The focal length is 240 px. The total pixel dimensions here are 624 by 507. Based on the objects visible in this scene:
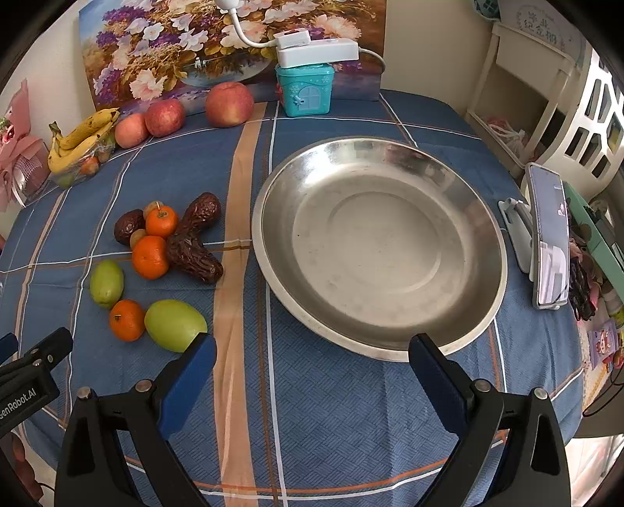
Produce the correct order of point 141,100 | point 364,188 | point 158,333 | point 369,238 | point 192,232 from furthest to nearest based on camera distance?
point 141,100
point 364,188
point 369,238
point 192,232
point 158,333

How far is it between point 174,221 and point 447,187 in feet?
0.922

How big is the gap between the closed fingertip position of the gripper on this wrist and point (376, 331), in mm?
58

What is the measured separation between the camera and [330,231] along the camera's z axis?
20.8 cm

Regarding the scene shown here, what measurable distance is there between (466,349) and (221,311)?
200 mm

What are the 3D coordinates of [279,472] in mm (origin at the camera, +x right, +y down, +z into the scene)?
(-22, 141, 119)

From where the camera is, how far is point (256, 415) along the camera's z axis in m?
0.140

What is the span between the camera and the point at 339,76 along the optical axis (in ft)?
1.015

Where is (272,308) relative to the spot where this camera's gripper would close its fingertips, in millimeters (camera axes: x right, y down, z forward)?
(-30, -6, 48)

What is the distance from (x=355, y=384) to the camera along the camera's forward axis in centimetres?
15.0

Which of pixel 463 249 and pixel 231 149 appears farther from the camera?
pixel 231 149

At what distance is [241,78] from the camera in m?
0.300

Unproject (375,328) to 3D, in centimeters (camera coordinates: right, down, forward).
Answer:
(4.7, 4.4, 16.6)

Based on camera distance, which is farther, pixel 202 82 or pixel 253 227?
pixel 202 82

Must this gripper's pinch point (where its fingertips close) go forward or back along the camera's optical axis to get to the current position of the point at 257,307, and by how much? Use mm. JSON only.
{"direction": "forward", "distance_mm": 48}

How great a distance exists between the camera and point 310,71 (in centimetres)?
24.3

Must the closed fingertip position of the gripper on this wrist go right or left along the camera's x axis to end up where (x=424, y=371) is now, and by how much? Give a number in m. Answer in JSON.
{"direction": "right", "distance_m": 0.046}

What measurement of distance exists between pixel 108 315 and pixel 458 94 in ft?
2.363

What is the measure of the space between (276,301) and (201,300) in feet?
0.206

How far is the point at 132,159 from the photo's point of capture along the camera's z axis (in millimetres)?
275

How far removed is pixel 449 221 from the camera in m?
0.214

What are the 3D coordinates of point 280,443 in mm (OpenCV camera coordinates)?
(-20, 119, 130)

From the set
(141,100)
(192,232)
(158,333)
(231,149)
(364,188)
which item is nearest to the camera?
(158,333)

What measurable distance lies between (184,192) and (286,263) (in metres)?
0.155

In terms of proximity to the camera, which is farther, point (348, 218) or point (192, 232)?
point (348, 218)

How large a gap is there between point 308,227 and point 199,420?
0.602 feet

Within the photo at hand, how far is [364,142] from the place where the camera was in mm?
229
